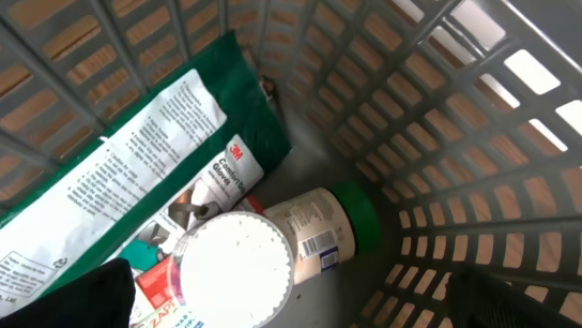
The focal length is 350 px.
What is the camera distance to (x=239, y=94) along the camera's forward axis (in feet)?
0.94

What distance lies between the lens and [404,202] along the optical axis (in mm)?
331

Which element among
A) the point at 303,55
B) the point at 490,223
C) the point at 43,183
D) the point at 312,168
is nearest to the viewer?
the point at 43,183

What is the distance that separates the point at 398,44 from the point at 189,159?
6.70 inches

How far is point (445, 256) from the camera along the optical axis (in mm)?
279

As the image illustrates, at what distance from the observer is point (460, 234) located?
0.27 metres

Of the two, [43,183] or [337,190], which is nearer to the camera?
[43,183]

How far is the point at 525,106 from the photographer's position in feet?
0.61

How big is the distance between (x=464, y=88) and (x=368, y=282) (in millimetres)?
202

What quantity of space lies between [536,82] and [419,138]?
0.310 feet

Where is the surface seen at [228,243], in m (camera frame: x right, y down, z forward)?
(-0.042, 0.054, 0.235)

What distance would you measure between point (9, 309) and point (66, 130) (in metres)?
0.12

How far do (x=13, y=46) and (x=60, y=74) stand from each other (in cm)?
2.9

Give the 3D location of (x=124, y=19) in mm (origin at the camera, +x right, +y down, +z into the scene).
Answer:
(-83, -71, 169)

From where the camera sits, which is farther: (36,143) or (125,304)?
(36,143)

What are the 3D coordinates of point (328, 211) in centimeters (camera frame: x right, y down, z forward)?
(3.1, 3.8, 28.3)

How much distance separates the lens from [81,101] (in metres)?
0.19

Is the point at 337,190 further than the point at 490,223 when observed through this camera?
Yes

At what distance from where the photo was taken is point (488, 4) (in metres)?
0.16

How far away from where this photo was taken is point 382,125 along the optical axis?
27.9cm

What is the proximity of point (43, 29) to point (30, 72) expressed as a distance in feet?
0.07

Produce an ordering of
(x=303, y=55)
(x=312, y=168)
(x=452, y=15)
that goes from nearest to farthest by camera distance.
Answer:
(x=452, y=15), (x=303, y=55), (x=312, y=168)

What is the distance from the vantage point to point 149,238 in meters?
0.28
